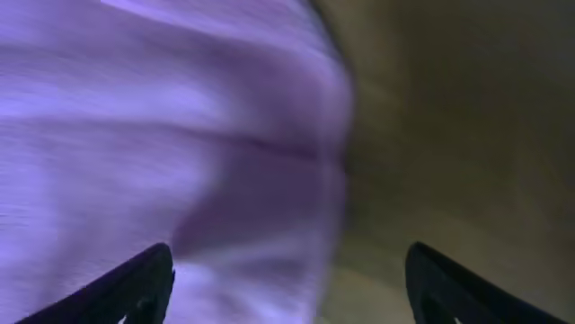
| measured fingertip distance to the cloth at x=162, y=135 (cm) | 7.2 |
